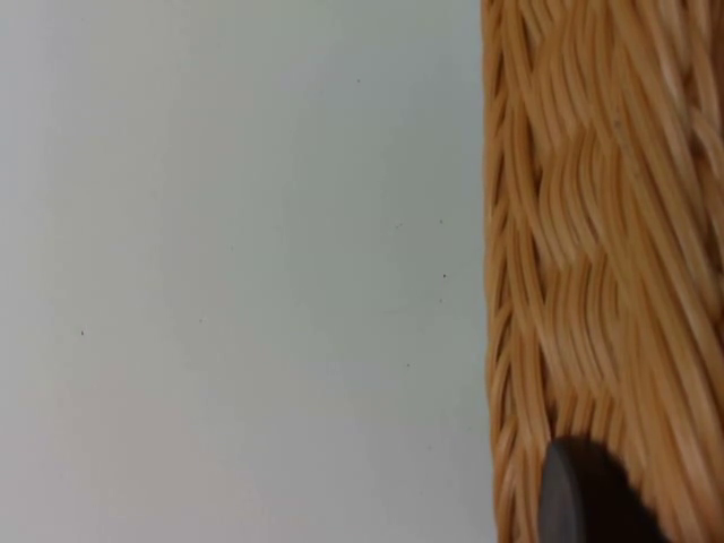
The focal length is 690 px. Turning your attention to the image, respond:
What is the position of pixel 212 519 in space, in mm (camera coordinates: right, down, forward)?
(-52, 79, 234)

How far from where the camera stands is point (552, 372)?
0.138 meters

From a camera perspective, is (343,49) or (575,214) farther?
(343,49)

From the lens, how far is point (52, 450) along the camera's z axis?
0.217m

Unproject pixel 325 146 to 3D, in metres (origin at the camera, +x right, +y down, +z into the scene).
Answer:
(-0.015, -0.051, 0.259)

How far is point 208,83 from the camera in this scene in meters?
0.250

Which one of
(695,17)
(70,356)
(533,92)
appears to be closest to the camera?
(695,17)

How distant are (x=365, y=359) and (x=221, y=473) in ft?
0.212

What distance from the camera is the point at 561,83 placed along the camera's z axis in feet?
0.459

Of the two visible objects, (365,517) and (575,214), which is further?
(365,517)

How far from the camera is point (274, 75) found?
0.257 metres

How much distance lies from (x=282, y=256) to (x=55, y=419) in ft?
0.298

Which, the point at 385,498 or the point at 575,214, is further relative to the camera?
the point at 385,498

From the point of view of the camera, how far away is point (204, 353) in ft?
0.783

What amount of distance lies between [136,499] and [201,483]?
0.069ft

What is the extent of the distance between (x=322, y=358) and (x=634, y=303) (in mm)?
156

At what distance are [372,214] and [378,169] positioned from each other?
1.8cm

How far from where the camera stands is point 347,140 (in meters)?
0.261

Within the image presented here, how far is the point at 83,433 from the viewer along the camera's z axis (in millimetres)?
221

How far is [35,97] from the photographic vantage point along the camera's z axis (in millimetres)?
227

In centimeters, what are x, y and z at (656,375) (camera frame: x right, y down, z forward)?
(4.4, 1.4, 10.6)

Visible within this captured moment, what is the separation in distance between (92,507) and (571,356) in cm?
16.3

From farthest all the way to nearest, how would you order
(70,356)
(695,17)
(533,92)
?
(70,356) > (533,92) > (695,17)
